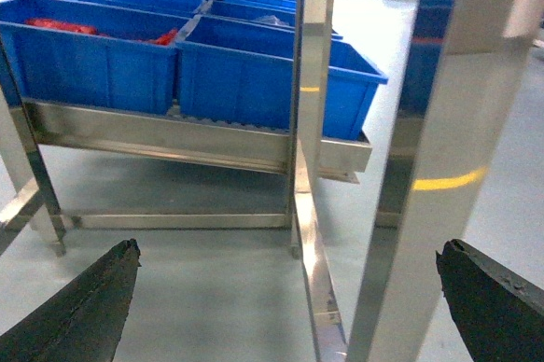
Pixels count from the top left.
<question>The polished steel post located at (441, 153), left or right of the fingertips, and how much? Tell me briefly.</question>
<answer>7.8 cm to the right, roughly.</answer>
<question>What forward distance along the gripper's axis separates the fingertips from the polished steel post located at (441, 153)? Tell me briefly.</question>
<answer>About 7.8 cm along the axis.</answer>
